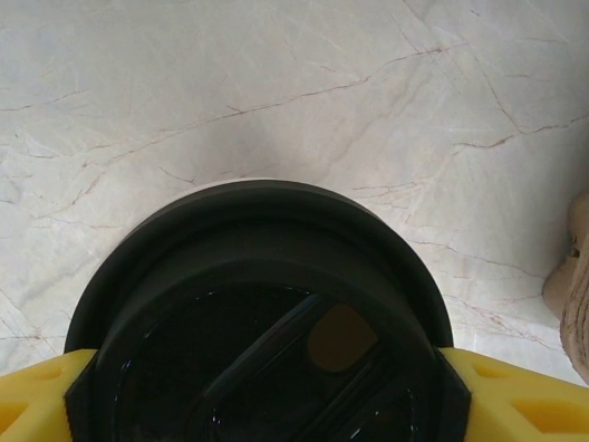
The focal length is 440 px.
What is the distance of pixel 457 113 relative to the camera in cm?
21.2

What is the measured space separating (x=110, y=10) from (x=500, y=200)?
0.668 ft

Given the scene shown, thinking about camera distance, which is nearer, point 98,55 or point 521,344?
point 98,55

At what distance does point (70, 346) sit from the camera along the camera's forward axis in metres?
0.093

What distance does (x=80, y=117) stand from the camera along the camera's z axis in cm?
19.1

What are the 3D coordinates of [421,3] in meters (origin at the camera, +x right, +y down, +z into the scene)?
(0.058, -0.099, 0.200)

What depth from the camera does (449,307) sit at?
0.758 ft

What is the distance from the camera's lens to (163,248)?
0.305 ft

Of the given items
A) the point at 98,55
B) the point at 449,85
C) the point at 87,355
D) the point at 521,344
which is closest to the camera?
the point at 87,355

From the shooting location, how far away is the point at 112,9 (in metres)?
0.184

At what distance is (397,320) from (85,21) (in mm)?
183

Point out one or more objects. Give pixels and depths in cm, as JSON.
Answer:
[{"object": "black lid", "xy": [248, 265], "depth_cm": 8.2}]

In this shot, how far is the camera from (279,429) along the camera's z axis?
0.316ft

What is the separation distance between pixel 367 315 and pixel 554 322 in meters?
0.200

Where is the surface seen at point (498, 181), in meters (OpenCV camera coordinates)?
(0.100, -0.020, 0.221)

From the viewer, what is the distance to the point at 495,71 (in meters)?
0.211

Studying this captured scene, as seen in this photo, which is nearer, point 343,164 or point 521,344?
point 343,164
